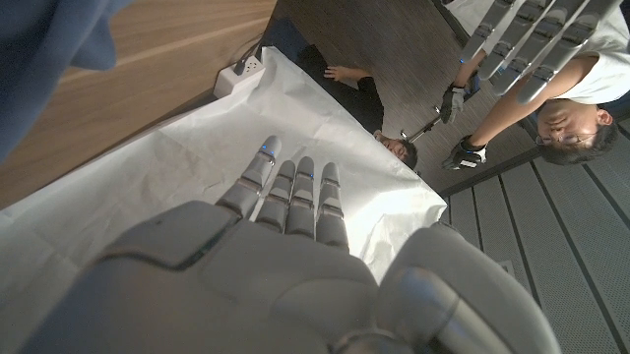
viewer distance to the spot at 446,53: 53.7 inches
the spot at 115,145 / the spot at 180,122 distance: 4.6 inches
the spot at 418,74 distance from lens: 57.7 inches
viewer distance to the spot at 179,21: 12.6 inches
camera-nearest of the spot at 250,142 and the spot at 536,214: The spot at 250,142
range offset the spot at 180,122 behind the spot at 115,145: 3.1 inches
